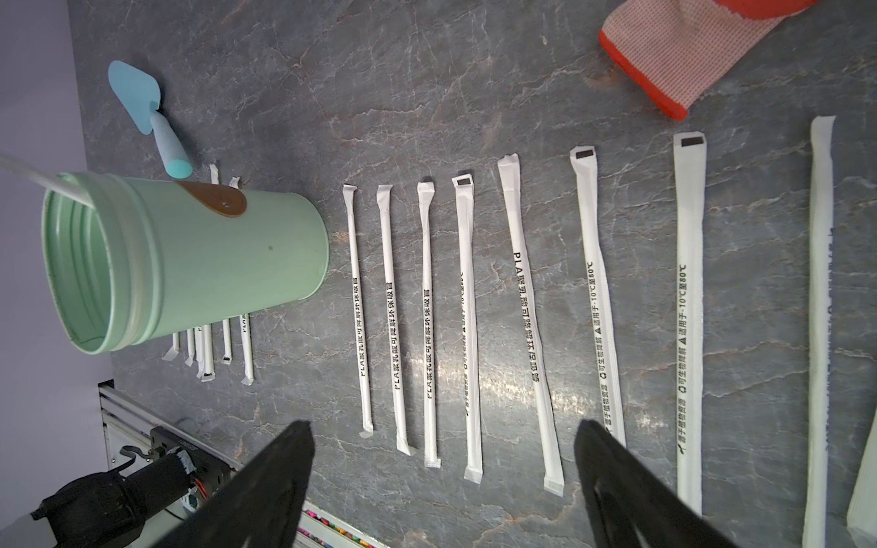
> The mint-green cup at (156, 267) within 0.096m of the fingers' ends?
No
